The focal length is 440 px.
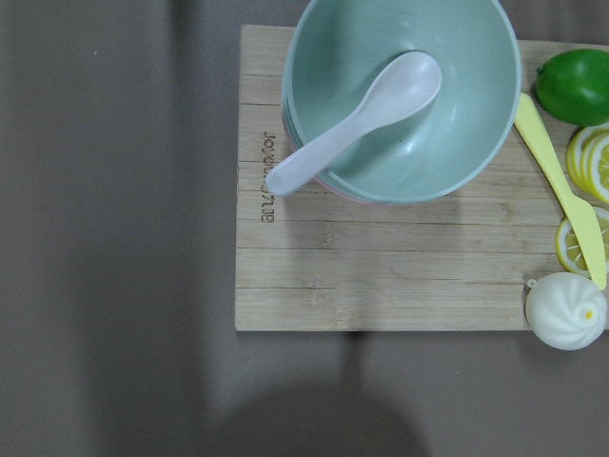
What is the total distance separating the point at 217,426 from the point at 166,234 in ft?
0.51

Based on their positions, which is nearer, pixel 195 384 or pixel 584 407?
pixel 195 384

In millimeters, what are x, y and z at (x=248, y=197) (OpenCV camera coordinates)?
(-44, -23, 339)

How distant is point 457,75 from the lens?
0.927 feet

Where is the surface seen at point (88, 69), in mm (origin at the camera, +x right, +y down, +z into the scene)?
(-170, -124, 343)

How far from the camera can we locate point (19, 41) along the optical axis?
34.0 cm

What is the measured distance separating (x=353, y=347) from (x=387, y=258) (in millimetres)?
77

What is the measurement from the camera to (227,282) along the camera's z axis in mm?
347

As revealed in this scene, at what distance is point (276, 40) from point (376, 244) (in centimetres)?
17.7

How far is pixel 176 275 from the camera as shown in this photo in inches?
13.57

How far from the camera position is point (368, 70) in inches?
11.41

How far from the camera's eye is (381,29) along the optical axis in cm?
27.8

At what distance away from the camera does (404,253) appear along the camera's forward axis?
348 mm

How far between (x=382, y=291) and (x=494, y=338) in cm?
10.6

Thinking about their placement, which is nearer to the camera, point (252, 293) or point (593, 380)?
point (252, 293)

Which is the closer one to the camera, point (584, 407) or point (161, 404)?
point (161, 404)

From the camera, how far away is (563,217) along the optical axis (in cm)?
35.6

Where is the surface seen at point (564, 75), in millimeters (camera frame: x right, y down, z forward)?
(191, -112, 324)

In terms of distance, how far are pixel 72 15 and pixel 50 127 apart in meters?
0.09

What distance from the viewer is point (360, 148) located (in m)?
0.29

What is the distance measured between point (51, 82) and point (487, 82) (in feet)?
1.04
